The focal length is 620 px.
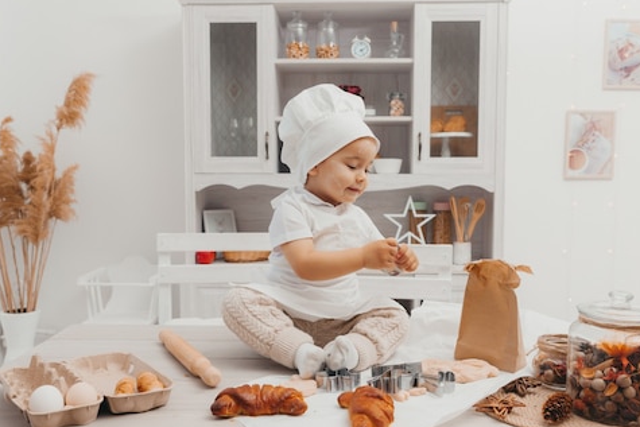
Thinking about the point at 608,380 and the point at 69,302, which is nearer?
the point at 608,380

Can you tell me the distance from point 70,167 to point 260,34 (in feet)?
3.28

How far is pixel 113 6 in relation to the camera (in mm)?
2912

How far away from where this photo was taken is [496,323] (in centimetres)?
106

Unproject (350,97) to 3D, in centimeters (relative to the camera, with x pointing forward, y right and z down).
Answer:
(123, 6, -23)

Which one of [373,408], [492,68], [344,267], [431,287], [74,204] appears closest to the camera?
[373,408]

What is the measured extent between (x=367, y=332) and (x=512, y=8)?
7.36 feet

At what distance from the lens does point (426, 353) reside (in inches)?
45.5

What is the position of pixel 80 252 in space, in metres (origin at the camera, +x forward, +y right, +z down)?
(2.99, -1.16, 0.19)

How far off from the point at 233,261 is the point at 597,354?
1961 millimetres

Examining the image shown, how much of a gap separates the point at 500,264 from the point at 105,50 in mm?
2433

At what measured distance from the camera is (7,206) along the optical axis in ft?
8.49

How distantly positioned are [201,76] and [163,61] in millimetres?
452

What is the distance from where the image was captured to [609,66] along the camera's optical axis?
2.85m

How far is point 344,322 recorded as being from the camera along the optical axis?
118 centimetres

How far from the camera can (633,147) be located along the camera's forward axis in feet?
9.43

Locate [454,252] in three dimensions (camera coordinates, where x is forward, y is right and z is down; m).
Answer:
(2.62, 0.57, 0.17)

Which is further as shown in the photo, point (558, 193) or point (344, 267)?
point (558, 193)

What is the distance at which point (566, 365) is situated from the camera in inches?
38.5

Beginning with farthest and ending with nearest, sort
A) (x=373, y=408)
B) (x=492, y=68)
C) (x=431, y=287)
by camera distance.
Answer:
(x=492, y=68)
(x=431, y=287)
(x=373, y=408)

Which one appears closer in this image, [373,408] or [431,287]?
[373,408]

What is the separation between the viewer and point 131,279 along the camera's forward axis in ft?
9.56

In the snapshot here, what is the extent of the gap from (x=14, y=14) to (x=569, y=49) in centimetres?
259
